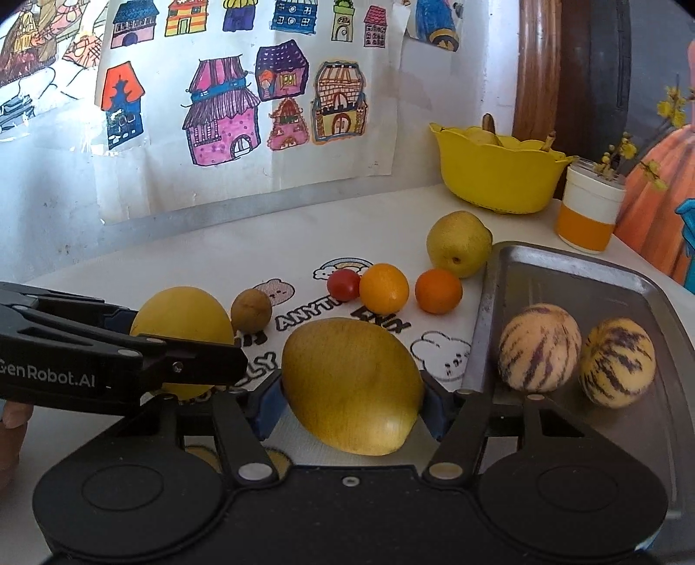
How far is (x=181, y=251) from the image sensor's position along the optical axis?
0.884 feet

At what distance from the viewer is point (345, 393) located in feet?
0.34

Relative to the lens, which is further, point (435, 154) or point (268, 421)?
point (435, 154)

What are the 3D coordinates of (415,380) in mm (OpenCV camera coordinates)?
(22, 28, 108)

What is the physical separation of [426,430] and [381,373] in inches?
2.39

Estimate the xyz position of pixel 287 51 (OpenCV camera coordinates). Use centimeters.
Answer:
(-6.3, -24.9, 25.2)

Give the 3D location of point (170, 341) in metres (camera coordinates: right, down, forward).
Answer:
(-0.066, 0.015, 0.106)

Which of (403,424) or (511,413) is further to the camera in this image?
(403,424)

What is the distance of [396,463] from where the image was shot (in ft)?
0.42

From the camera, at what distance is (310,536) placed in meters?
0.04

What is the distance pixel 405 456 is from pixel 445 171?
0.39 metres

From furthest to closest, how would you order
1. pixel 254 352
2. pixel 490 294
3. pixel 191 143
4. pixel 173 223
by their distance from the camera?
pixel 173 223 → pixel 191 143 → pixel 490 294 → pixel 254 352

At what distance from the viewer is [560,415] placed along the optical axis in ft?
0.23

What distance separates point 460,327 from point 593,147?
625mm

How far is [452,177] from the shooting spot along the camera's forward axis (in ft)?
1.30

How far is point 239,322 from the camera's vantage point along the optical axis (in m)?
0.19

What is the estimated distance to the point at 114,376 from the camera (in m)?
0.08

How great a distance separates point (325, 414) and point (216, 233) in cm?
25.5

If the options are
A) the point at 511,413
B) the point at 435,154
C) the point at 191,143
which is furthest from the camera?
the point at 435,154

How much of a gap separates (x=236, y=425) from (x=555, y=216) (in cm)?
49.6

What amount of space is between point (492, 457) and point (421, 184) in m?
0.43

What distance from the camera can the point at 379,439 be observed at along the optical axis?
103 mm

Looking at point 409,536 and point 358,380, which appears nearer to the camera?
point 409,536
